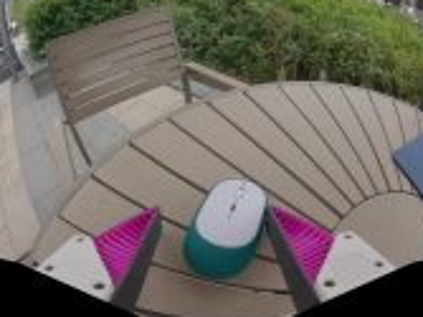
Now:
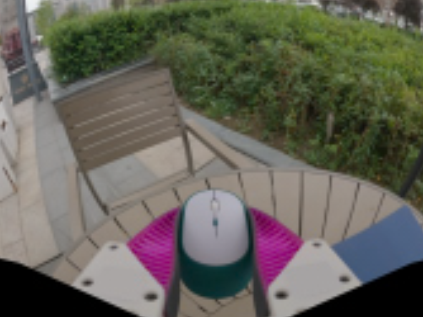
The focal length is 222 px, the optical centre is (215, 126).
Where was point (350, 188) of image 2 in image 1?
[387, 104]
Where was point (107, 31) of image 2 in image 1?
[86, 1]
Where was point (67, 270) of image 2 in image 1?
[56, 232]
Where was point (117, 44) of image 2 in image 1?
[96, 13]
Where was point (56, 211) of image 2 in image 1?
[38, 190]
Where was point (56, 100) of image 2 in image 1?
[34, 75]
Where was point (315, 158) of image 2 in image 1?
hidden
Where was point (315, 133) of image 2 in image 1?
hidden
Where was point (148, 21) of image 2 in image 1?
out of view
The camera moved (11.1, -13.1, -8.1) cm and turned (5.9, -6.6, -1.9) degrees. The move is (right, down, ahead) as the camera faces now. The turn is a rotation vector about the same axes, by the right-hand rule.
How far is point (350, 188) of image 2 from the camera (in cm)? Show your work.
Same point in image 1: (387, 104)
Lens distortion: too large to triangulate
Depth by eye ≈ 39.5 cm
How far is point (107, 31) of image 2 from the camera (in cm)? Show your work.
Same point in image 1: (86, 1)
Lens distortion: too large to triangulate
Depth by eye ≈ 256.0 cm
